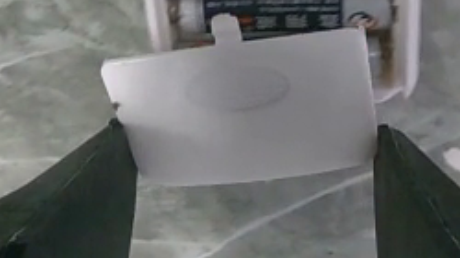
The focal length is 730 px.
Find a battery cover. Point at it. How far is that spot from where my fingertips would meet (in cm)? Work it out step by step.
Where the fingertips would meet: at (252, 142), depth ≈ 14.9 cm
Battery cover: at (234, 111), depth ≈ 14.2 cm
Ahead = object depth - fingertip depth = 14.2 - 14.9 = -0.7 cm
Right of the fingertips ≈ -0.3 cm
Down from the fingertips ≈ -0.7 cm
Distance = sqrt(ahead^2 + right^2 + down^2) = sqrt((-0.7)^2 + (-0.3)^2 + (-0.7)^2) = 1.0 cm
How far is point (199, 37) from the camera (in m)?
0.145
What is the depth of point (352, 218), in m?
0.187
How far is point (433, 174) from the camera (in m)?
0.113
